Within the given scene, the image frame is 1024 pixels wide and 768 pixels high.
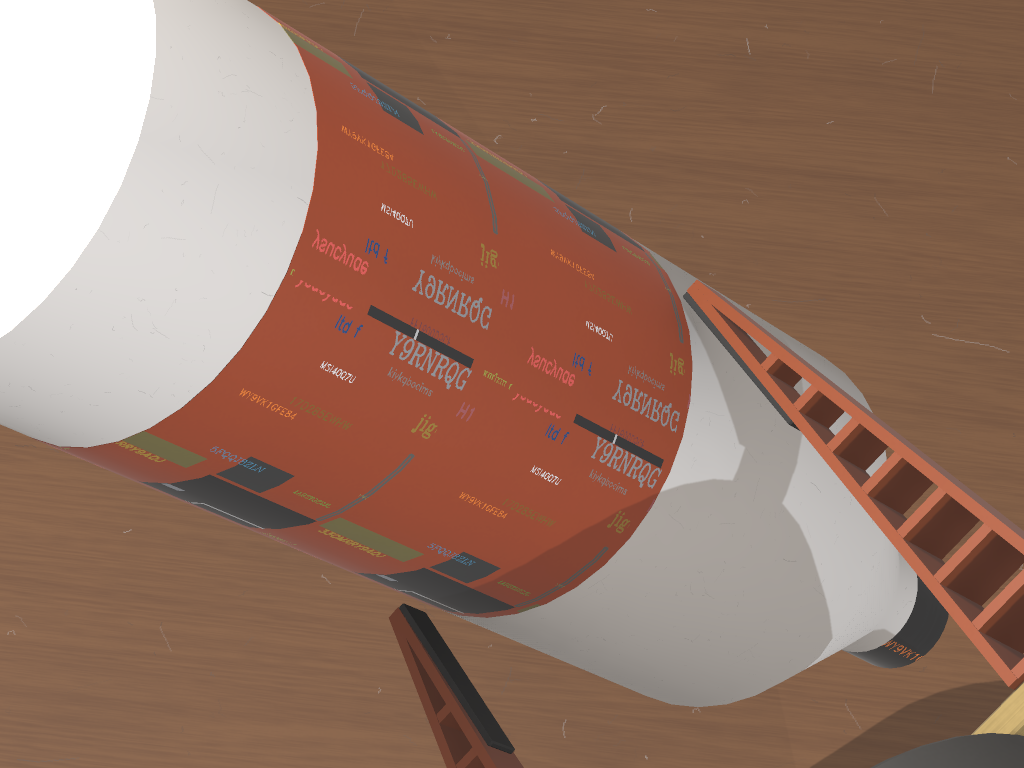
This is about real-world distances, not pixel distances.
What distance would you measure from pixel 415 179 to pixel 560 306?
4.5 cm

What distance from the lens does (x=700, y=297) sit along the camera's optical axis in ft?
1.896

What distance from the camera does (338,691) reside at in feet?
2.677

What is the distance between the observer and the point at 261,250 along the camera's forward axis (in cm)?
48.4

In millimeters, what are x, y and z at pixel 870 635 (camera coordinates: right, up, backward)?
(86, -60, -689)

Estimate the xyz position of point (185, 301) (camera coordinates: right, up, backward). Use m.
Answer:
(-0.054, 0.014, -0.478)

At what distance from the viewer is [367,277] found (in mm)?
503

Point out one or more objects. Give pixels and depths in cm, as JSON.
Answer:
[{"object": "bottle", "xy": [409, 359], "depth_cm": 51.5}]

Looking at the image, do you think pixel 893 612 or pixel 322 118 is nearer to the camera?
pixel 322 118

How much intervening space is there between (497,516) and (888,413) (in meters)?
0.355

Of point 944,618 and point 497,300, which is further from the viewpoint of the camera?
point 944,618

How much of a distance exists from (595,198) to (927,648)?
275 mm

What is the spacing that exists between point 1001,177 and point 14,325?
1.782ft

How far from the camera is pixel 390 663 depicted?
2.698 ft

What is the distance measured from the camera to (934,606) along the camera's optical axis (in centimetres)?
70.1

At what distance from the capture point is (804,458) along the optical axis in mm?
607

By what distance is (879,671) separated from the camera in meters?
0.824
